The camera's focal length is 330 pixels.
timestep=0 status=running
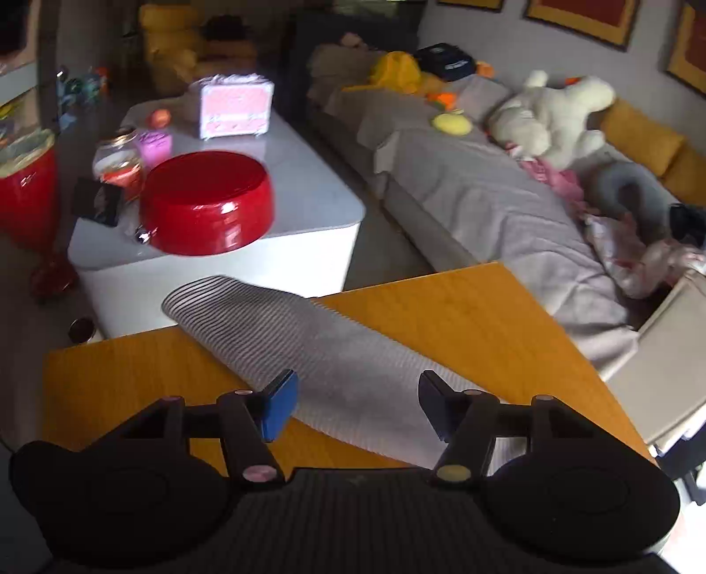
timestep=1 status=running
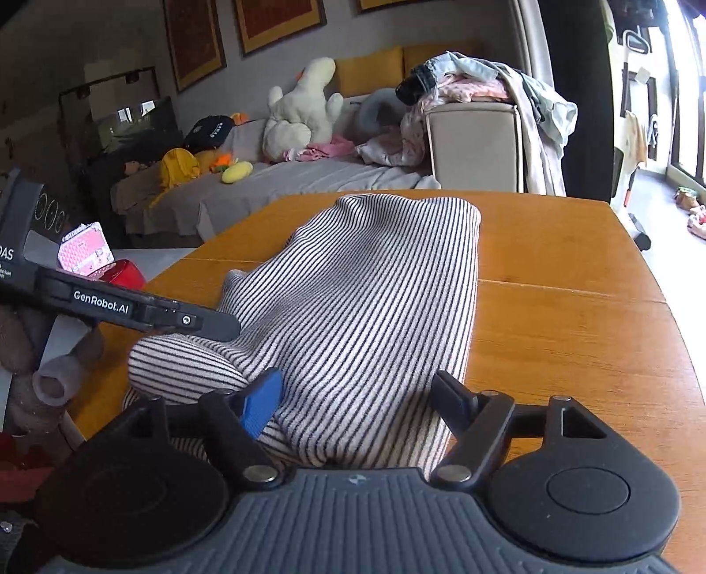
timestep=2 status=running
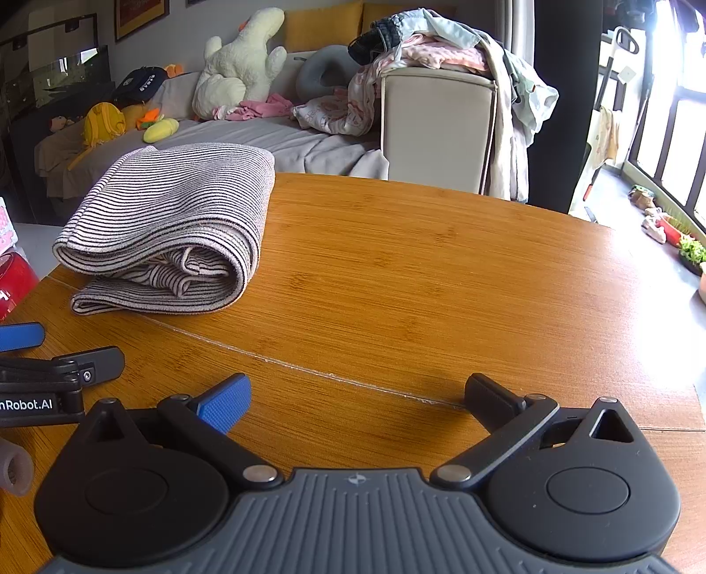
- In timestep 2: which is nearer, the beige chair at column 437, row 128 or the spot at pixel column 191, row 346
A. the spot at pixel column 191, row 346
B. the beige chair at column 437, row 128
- A
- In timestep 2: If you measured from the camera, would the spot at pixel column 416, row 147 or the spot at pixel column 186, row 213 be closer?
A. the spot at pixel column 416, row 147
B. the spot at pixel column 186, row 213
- B
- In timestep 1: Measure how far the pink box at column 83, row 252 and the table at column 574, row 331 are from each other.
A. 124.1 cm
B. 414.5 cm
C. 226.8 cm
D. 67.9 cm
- A
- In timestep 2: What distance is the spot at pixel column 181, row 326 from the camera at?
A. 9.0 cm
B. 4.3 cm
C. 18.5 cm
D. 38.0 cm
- C
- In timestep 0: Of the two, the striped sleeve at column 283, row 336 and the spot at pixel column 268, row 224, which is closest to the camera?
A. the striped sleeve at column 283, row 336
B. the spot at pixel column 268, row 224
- A
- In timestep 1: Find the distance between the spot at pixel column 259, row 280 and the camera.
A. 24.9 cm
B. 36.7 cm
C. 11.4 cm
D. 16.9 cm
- A
